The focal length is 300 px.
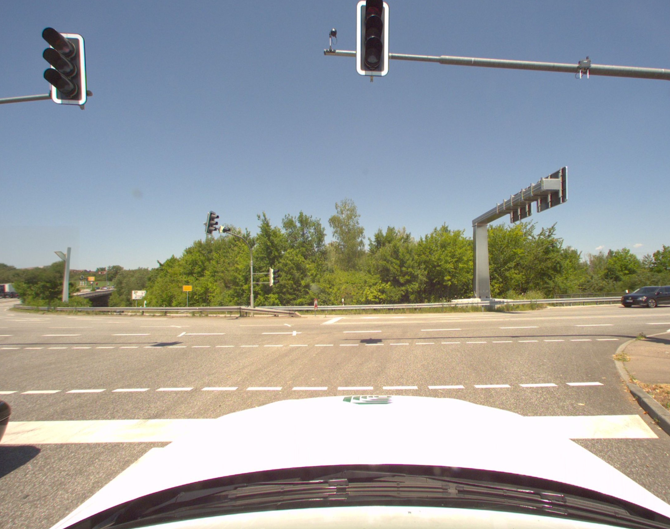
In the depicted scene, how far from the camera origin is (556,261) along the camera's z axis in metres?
29.4

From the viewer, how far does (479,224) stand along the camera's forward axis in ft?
84.2

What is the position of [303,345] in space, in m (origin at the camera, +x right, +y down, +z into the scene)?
(-0.82, 2.22, 8.30)

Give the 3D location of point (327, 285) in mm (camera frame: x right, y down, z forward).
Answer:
(-593, 1998, 28532)

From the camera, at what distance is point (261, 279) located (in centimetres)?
3019

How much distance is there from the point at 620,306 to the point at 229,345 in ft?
94.8

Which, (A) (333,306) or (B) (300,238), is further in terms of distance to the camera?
(B) (300,238)

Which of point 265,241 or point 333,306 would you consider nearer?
point 333,306

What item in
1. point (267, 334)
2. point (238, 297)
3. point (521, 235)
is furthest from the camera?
point (238, 297)

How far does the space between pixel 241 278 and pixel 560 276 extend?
3659 centimetres

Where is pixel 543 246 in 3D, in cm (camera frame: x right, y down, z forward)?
(2118, -184, 2854)

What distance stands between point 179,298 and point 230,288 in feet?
29.5

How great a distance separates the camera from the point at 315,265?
101 ft

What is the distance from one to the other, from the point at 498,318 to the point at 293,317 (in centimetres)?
1281

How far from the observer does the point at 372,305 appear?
81.7ft

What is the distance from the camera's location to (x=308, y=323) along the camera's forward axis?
50.1 feet

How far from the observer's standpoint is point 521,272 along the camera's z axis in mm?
29310

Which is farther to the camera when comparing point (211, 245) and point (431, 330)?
point (211, 245)

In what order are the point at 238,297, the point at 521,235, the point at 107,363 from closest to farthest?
the point at 107,363 → the point at 521,235 → the point at 238,297

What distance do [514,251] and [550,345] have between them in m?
26.6

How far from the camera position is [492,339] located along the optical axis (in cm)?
790

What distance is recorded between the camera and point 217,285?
38760 mm

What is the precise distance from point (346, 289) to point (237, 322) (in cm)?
1254
